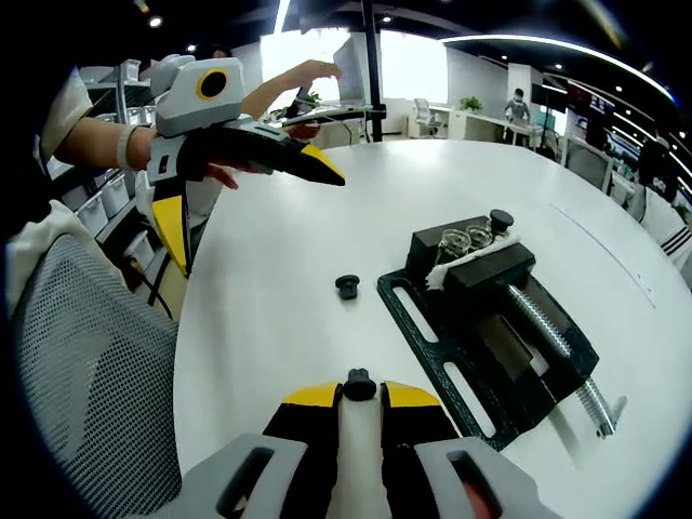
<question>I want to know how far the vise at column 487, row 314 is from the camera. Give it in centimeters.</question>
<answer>12.6</answer>
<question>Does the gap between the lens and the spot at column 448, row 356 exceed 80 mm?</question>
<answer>Yes</answer>
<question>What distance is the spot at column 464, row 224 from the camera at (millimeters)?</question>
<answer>168</answer>
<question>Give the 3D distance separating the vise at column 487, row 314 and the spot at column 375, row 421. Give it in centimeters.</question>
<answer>9.3</answer>
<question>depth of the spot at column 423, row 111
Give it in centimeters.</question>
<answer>323.8</answer>
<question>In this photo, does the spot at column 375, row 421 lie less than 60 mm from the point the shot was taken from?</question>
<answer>No</answer>
